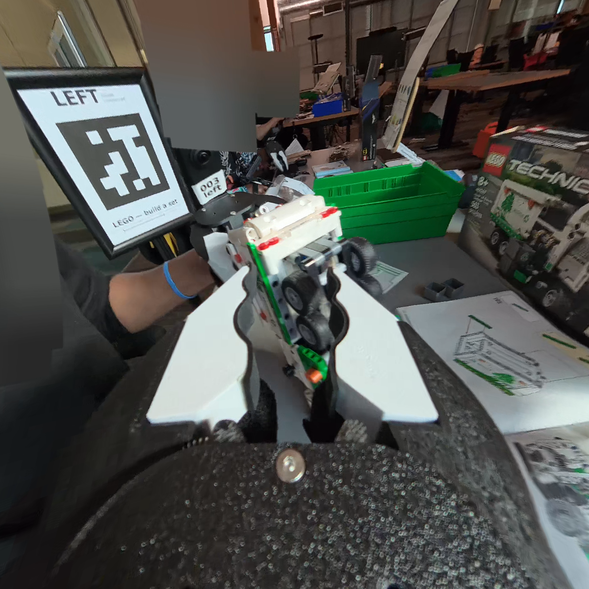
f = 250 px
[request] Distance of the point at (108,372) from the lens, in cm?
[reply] 31.1 centimeters
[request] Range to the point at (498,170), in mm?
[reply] 377 millimeters
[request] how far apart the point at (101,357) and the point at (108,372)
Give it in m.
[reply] 0.021 meters
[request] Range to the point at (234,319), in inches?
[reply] 3.7 inches
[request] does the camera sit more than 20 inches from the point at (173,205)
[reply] Yes
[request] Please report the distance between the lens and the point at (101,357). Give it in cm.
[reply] 30.7 centimeters
